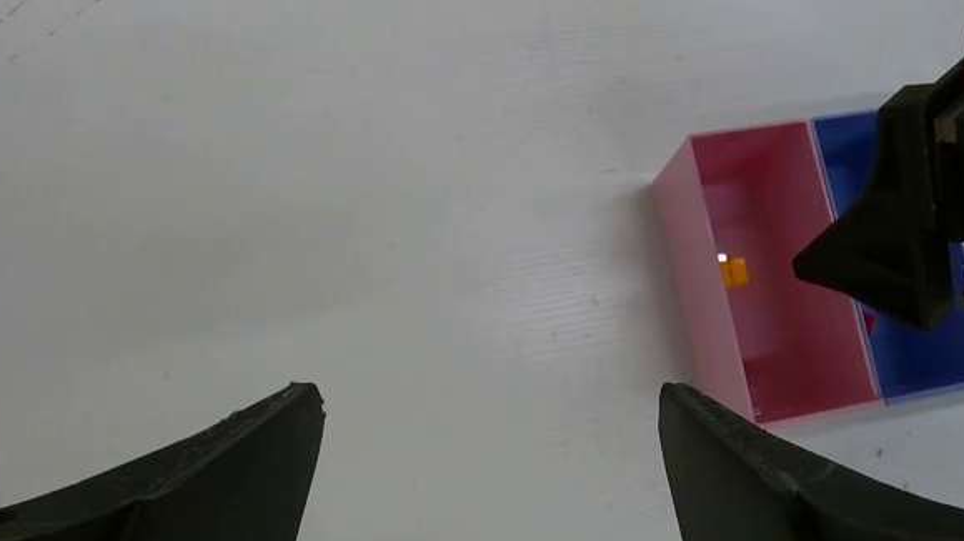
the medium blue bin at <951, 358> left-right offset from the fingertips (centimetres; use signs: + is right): +27.0
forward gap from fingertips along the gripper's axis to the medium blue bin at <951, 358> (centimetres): 14.6
